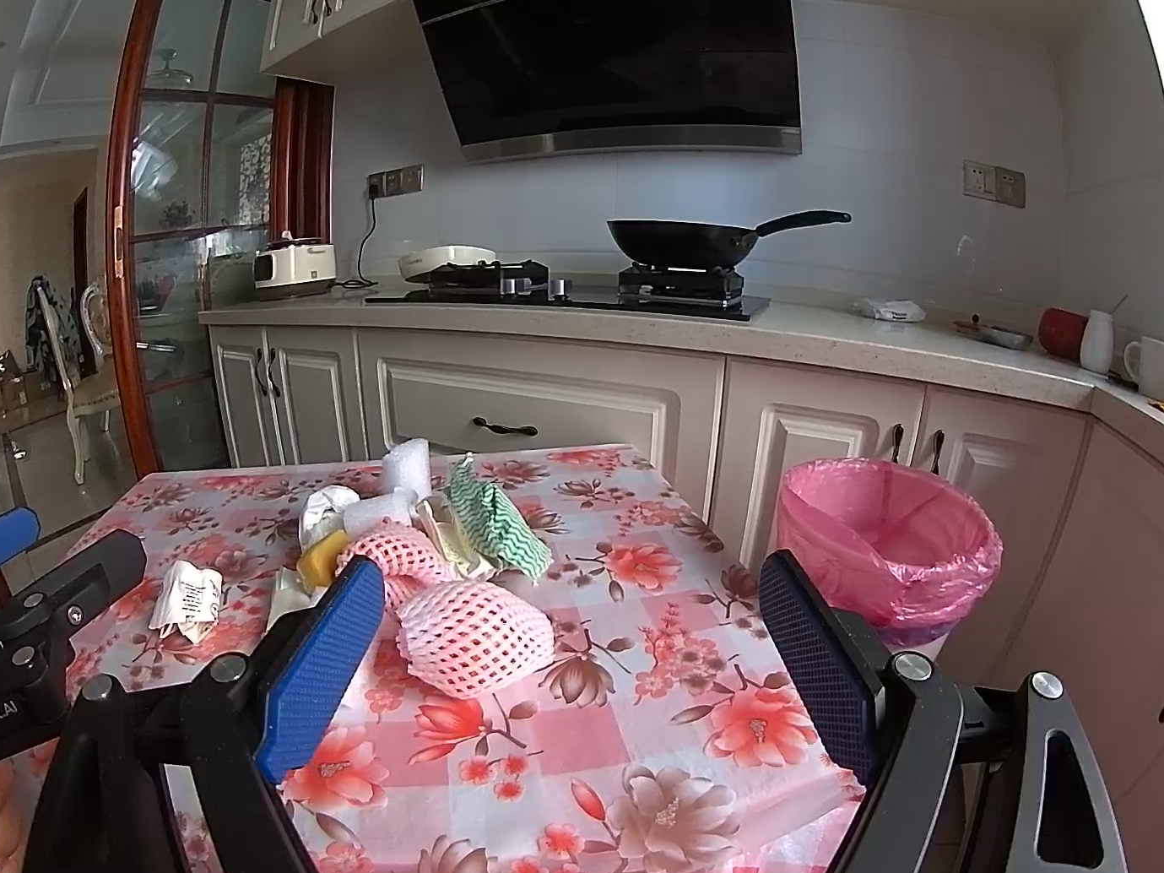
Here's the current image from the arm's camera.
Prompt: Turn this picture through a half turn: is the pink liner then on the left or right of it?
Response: Left.

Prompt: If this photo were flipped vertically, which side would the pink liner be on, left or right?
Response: Right.

